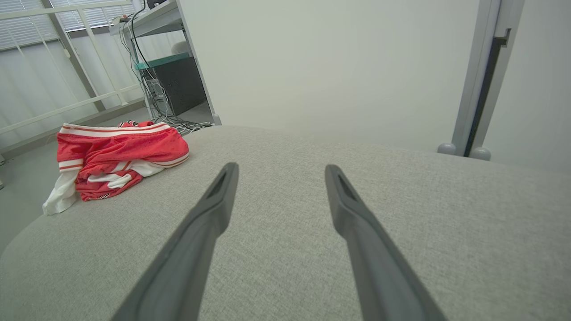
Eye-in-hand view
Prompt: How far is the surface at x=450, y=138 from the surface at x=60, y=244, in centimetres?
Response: About 80.1 centimetres, straight-line.

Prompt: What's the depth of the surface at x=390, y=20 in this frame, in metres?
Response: The camera is 0.507 metres from the surface at x=390, y=20.

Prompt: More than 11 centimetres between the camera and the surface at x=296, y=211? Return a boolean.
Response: True

